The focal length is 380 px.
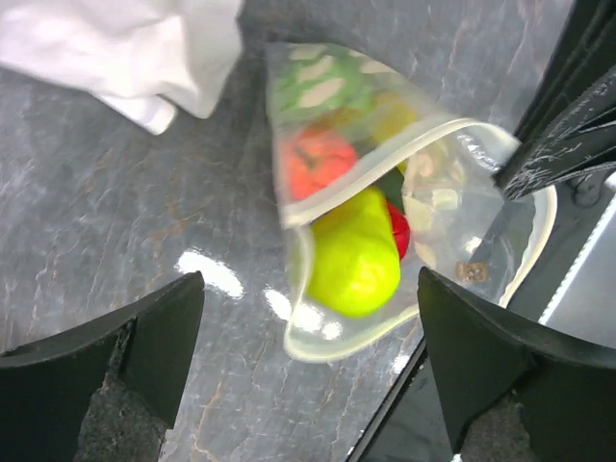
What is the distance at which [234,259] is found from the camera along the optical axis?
37.2 cm

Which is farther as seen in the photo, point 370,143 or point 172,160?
point 172,160

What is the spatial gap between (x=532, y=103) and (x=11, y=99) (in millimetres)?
374

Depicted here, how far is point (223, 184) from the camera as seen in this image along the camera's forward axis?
35.7cm

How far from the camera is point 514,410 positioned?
77mm

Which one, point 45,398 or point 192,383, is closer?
point 45,398

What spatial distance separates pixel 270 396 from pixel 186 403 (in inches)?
3.45

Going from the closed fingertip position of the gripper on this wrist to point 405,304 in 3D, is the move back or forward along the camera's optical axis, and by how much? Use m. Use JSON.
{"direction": "forward", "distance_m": 0.088}

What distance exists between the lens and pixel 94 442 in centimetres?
7.6

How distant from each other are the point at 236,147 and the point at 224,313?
0.537ft

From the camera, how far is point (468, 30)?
1.278 feet

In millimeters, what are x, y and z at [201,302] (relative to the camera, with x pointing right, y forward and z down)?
(-44, 147, 27)

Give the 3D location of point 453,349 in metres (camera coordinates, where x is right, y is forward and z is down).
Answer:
(0.041, 0.111, 0.035)

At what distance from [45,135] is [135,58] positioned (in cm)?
11.3

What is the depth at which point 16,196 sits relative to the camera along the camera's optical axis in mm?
318

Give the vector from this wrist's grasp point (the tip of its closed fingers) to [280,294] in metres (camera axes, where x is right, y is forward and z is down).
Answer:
(-0.032, 0.240, 0.045)

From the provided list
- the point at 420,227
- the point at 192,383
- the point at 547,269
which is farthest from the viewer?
the point at 547,269

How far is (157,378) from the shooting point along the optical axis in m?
0.105

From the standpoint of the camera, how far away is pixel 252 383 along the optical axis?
1.311ft

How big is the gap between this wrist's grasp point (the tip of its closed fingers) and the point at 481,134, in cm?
9.3

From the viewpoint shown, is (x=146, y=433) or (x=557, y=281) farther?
(x=557, y=281)

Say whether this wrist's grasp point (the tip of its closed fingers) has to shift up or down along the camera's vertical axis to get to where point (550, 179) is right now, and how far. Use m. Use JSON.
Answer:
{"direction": "up", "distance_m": 0.042}

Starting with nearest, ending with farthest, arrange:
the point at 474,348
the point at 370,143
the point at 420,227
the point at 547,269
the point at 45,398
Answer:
1. the point at 45,398
2. the point at 474,348
3. the point at 370,143
4. the point at 420,227
5. the point at 547,269

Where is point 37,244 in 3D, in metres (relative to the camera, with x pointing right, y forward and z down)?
(-0.243, 0.328, 0.011)

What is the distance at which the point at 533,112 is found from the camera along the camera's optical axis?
152 millimetres

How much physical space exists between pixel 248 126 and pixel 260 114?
0.053 ft

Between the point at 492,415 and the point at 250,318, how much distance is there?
0.321m
